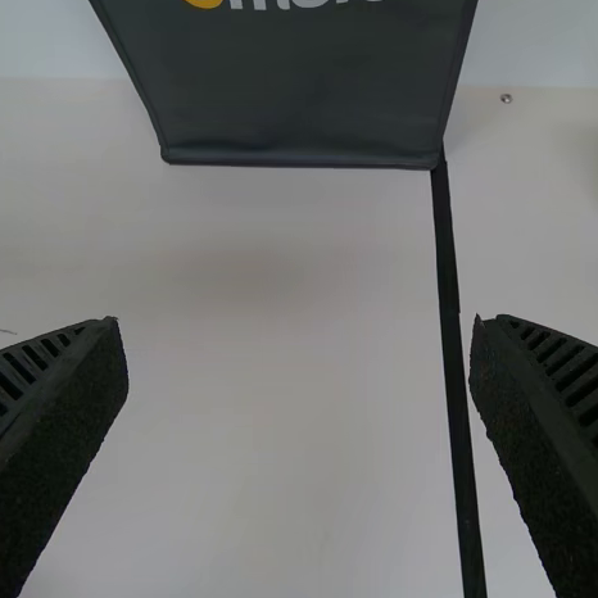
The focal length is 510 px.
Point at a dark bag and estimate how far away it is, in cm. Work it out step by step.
Position in the image: (249, 77)
Endpoints: (132, 79), (457, 79)
Size in the image = 457 − 132 = 325 px
Real size ≈ 28.6 cm
Depth = focal length × real size ÷ size in the image = 510 × 28.6 ÷ 325 = 44.9 cm
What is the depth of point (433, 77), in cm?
43.6
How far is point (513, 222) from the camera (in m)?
0.508
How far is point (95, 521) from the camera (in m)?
0.387
